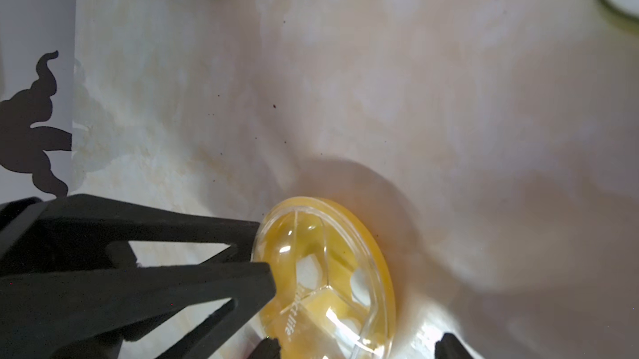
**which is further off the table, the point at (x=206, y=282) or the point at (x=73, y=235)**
The point at (x=73, y=235).

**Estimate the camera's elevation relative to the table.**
~10 centimeters.

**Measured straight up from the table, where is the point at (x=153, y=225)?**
~5 centimeters.

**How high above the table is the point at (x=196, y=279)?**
~5 centimeters.

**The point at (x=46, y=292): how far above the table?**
~9 centimeters.

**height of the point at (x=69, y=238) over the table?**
~8 centimeters.

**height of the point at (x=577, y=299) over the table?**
~0 centimeters.

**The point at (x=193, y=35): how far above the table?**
~0 centimeters.

